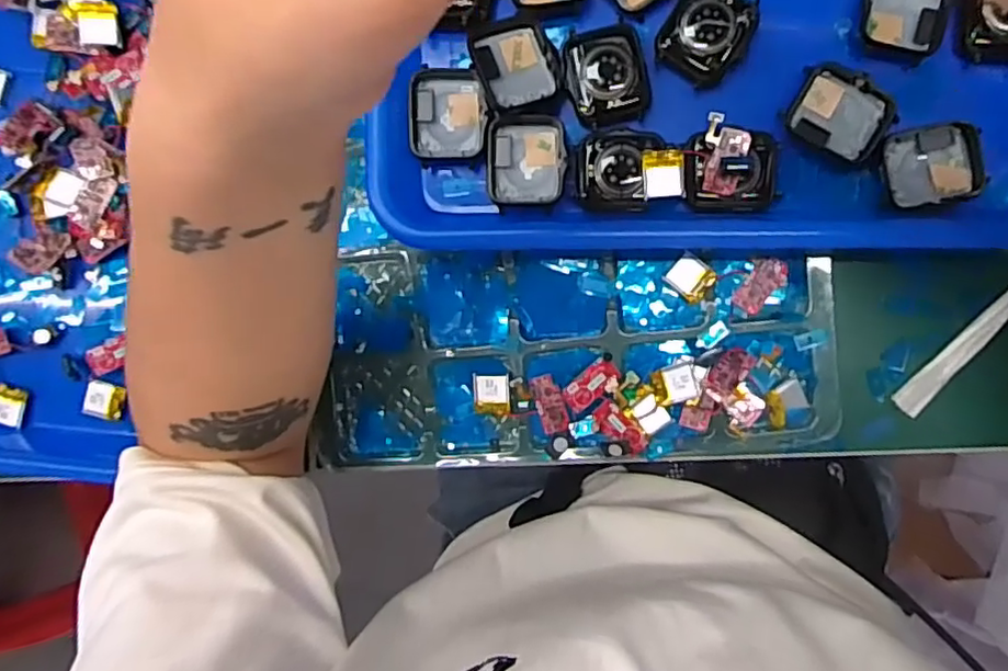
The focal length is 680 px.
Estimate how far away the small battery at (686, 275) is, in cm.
33.0
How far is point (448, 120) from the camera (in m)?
0.315
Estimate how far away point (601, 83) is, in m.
0.307
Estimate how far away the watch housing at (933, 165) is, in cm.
30.8
